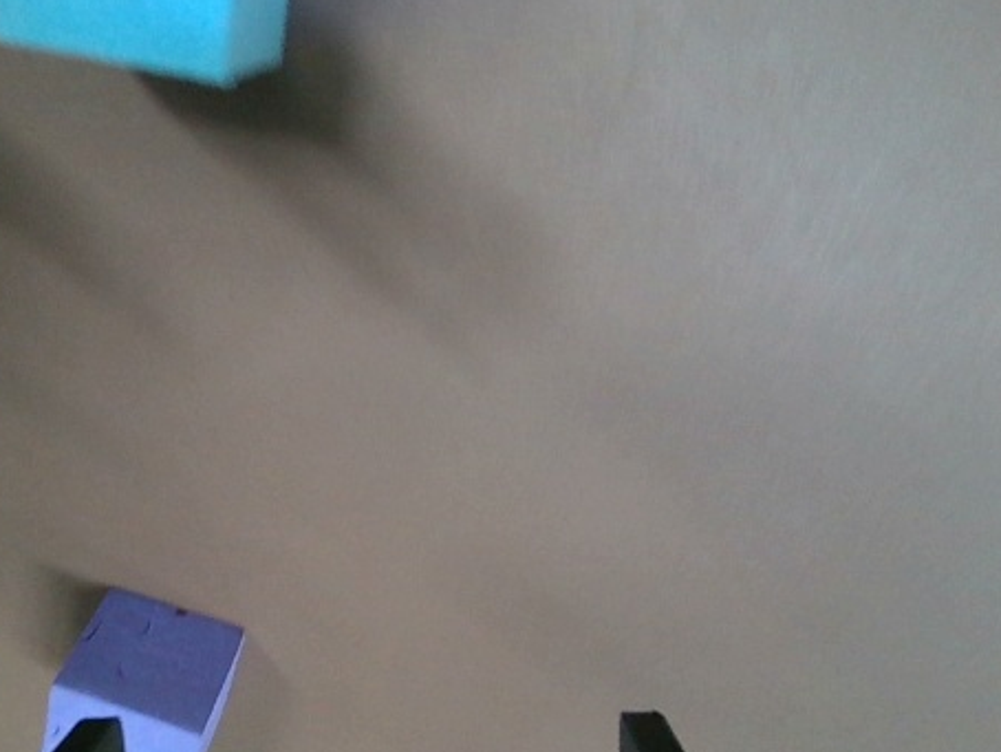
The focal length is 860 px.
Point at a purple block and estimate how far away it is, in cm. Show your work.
Position in the image: (151, 704)
Edge pixels: (58, 674), (213, 731)
Apparent size = sqrt((213 - 58)**2 + (731 - 674)**2) = 165 px
Actual size ~ 6.2 cm
Depth = focal length * actual size / apparent size = 860 * 6.2 / 165 = 32.3 cm
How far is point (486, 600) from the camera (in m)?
0.35
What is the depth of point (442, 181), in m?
0.27
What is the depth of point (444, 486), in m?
0.33
